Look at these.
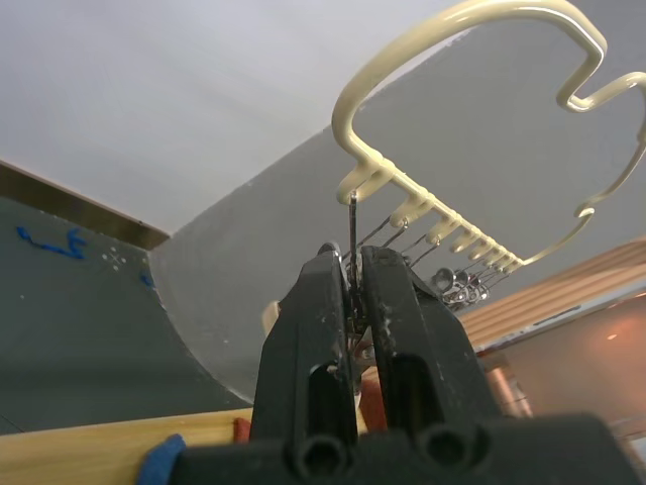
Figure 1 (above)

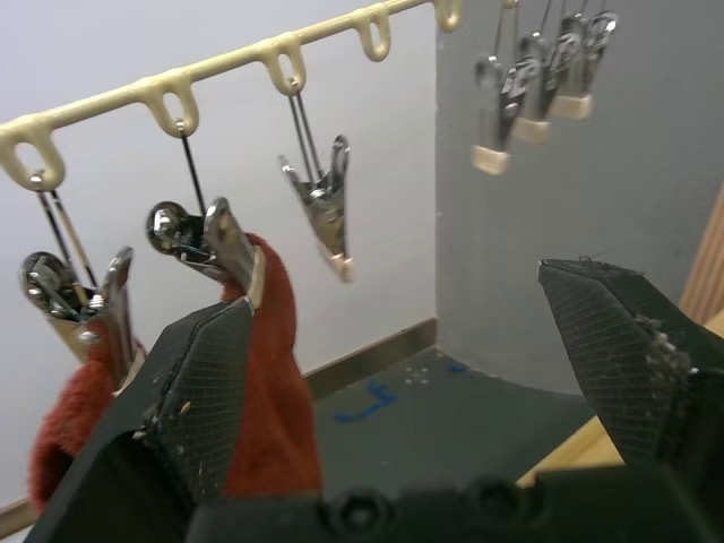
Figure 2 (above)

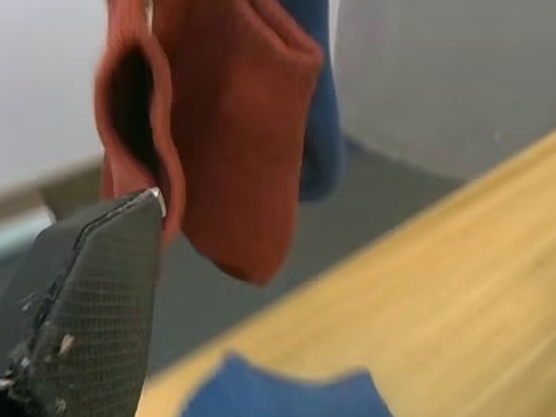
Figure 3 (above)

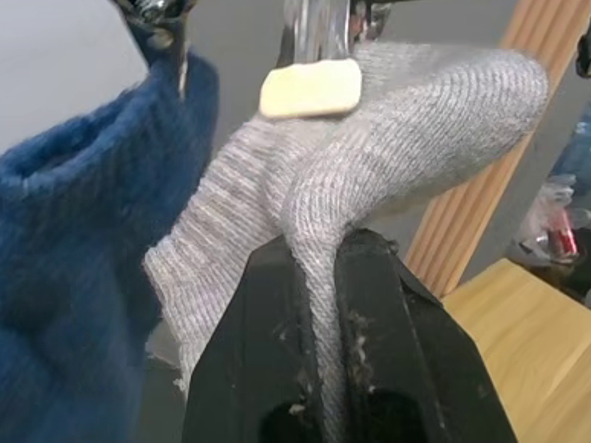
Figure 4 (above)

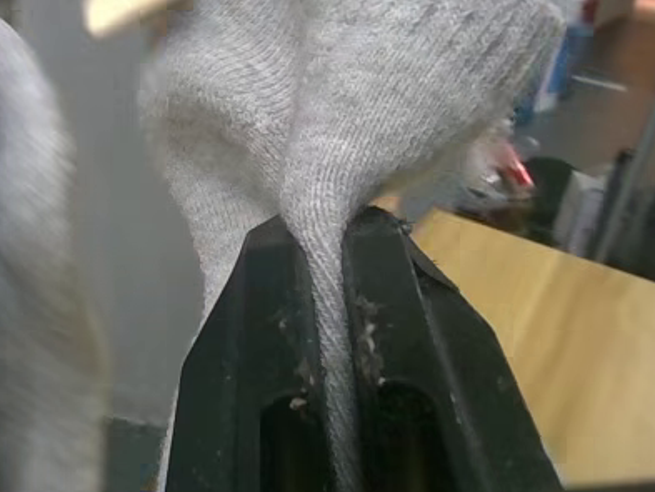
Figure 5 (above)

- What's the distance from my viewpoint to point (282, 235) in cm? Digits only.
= 8.6
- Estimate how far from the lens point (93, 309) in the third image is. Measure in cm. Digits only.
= 7.8
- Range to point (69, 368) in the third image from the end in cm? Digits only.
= 7.1
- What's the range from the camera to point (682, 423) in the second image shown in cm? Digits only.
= 6.4
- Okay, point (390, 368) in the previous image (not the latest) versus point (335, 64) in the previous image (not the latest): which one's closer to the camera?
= point (390, 368) in the previous image (not the latest)
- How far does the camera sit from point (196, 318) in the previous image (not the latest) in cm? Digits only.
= 11.9
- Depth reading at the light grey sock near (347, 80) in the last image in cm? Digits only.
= 9.2
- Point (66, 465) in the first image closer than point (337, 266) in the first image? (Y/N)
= N
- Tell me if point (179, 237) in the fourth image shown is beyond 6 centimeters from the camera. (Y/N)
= Y
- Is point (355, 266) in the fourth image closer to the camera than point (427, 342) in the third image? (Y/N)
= Y
